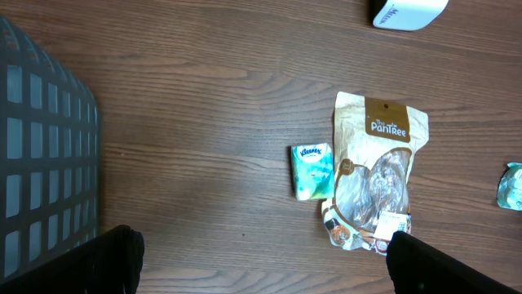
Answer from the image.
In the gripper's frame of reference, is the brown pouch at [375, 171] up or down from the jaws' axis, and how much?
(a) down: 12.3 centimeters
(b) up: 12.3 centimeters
a
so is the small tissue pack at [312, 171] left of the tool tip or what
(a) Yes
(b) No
b
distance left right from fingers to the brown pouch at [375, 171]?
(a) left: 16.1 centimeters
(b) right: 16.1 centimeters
b
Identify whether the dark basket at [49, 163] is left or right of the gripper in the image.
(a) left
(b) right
a
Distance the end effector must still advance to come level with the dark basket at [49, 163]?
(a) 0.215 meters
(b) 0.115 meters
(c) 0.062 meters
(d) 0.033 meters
b
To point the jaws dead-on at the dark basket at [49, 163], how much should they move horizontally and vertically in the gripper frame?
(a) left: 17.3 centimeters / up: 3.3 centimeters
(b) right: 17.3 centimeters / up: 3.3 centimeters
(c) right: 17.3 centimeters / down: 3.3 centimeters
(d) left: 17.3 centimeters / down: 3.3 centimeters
d
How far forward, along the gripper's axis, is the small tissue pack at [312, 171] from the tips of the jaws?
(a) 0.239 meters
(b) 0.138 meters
a
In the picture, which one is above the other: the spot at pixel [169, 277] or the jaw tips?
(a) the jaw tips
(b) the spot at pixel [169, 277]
a
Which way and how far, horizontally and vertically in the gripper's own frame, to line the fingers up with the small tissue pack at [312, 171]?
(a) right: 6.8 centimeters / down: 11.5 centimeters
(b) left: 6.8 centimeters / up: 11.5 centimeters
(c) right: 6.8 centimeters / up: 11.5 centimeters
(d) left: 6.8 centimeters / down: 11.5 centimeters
a
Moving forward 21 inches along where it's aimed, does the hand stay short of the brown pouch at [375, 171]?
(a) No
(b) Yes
a
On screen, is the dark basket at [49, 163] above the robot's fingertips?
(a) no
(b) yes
b
